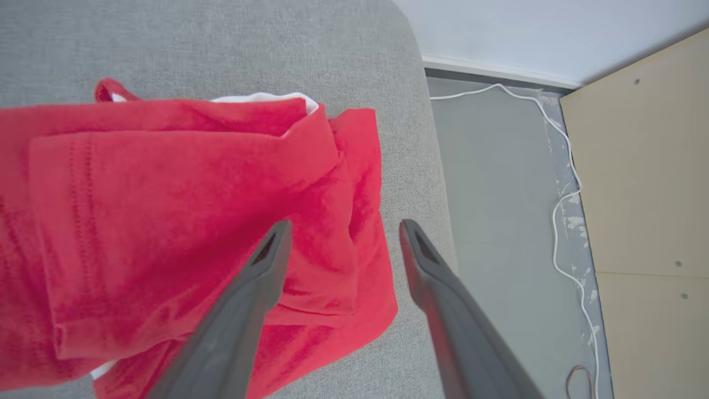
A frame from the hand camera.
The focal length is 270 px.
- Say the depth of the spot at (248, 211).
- Approximately 13.8cm.
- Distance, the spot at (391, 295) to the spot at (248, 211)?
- Approximately 14.4cm.
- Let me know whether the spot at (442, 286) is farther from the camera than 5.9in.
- No.
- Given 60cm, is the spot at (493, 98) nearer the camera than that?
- No.
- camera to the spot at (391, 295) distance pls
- Approximately 22.8cm.
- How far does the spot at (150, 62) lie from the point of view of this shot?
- Approximately 19.5cm.
